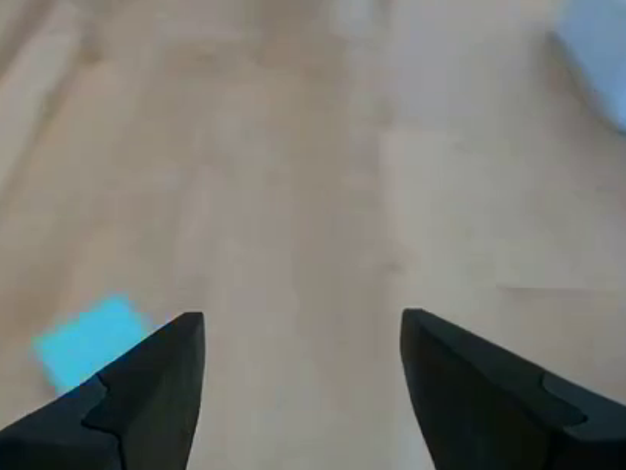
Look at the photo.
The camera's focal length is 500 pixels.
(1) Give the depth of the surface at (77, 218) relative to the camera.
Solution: 230 mm
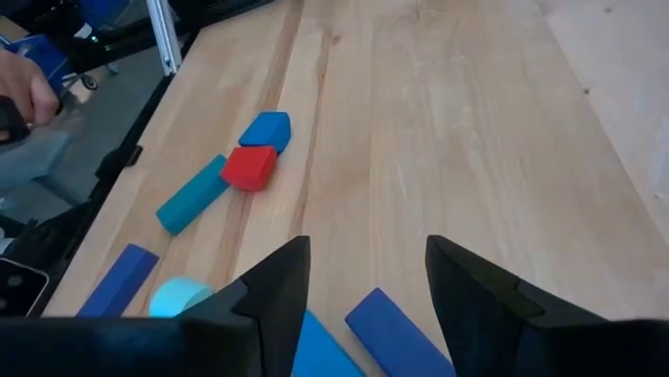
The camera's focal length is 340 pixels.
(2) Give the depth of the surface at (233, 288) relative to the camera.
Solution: 70 mm
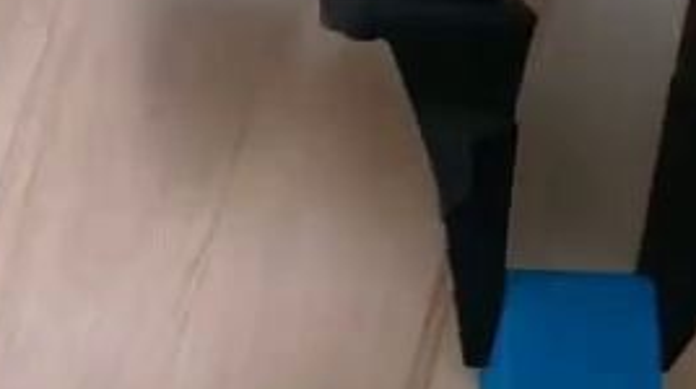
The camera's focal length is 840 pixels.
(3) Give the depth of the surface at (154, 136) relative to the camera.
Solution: 178 mm
